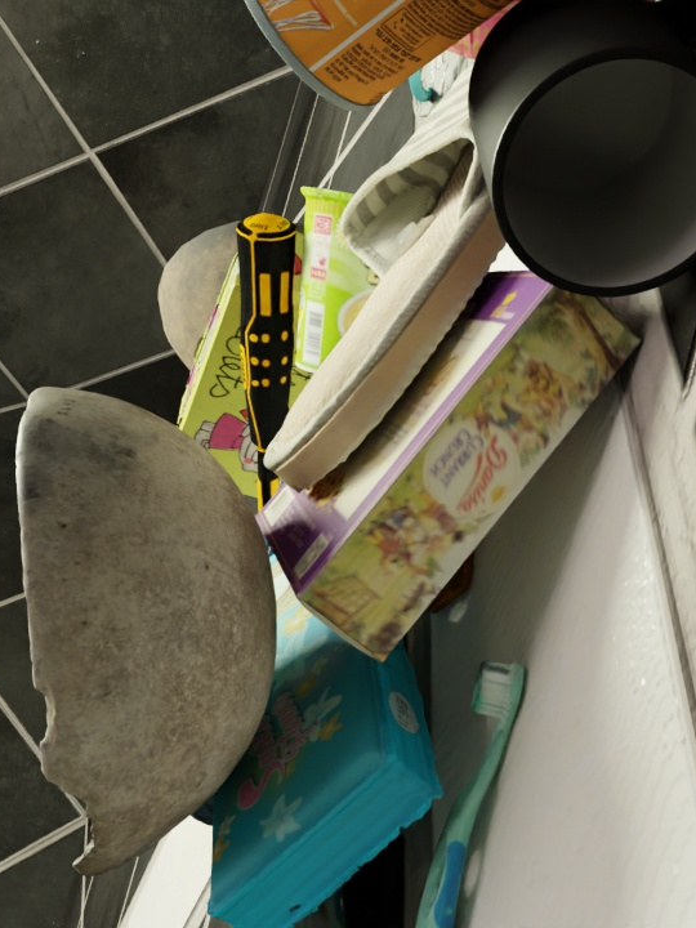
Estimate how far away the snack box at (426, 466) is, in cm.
46.5
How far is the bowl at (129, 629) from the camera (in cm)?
44.9
